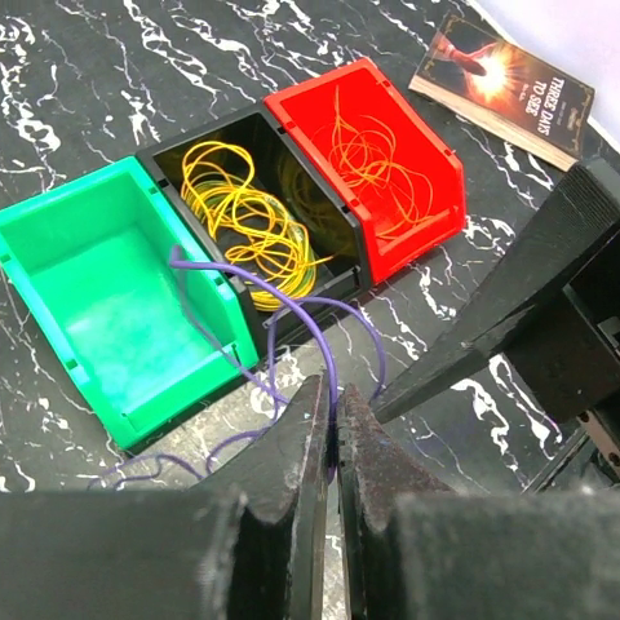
**The green plastic bin at <82, 242> — how wide is it in reality? (Unit: cm) No need to be exact. Say it as you would aloud.**
Twelve centimetres.

**What's the end-to-end length of the green plastic bin at <82, 242>? (Unit: cm) No need to be exact. Say it as you would aloud.**
Eighteen centimetres.

**Which one is closer up, the book at <481, 76> or the green plastic bin at <82, 242>?**
The green plastic bin.

